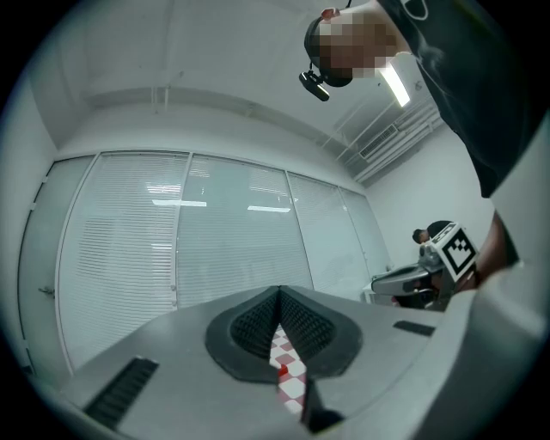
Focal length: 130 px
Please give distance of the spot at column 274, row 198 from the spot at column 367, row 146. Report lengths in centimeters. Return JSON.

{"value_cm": 298.8}

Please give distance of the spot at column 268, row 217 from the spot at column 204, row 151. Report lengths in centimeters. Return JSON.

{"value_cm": 99.9}

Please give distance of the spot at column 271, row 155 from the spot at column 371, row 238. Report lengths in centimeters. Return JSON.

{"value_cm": 222.0}

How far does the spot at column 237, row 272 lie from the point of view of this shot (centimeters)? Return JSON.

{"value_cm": 88.1}

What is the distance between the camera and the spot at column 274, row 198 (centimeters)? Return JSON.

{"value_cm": 135.6}

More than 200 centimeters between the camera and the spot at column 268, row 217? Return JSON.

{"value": false}

